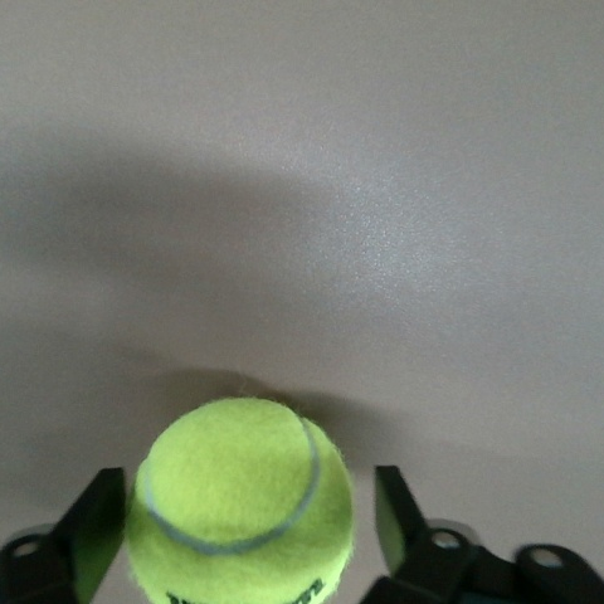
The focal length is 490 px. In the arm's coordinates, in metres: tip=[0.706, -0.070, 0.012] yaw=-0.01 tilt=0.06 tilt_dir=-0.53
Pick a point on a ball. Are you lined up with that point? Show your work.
Ball: pixel (243, 530)
Going straight down, the gripper lands at: (250, 481)
Offset right in the image ≈ -0.001 m
Offset up in the image ≈ 0.011 m (as if seen from straight overhead; perspective puts the point's pixel below the landing spot)
Image right, in the arm's axes = (cos(yaw), sin(yaw)) = (cos(-0.01), sin(-0.01)) = (1.000, -0.010)
Image up, in the arm's axes = (-sin(yaw), cos(yaw)) = (0.010, 1.000)
Move = offset right × image right + offset up × image up = -0.001 × (1.000, -0.010) + 0.011 × (0.010, 1.000) = (-0.001, 0.011) m
Goal = tip + move = (0.706, -0.070) + (-0.001, 0.011) = (0.705, -0.059) m
Length of the move = √((-0.001)² + 0.011²) = 0.011 m
Lined up (within 0.02 m)? 0.011 < 0.02, so yes
